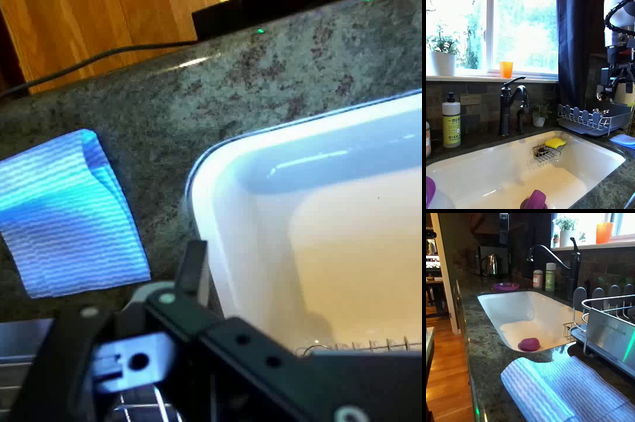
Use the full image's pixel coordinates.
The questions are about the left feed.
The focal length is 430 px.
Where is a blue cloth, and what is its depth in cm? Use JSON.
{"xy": [62, 217], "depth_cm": 45.7}
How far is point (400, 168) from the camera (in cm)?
60.2
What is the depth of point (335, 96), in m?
0.390
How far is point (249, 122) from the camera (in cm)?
41.1
